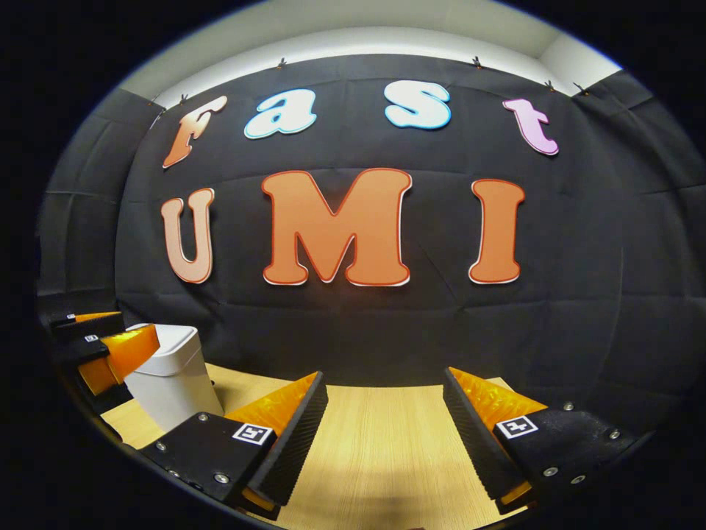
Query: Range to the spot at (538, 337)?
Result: 566 millimeters
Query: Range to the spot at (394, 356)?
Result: 616 millimeters
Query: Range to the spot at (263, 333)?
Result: 631 millimeters
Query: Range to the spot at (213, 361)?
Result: 680 millimeters
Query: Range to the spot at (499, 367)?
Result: 601 millimeters
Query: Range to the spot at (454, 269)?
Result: 557 millimeters
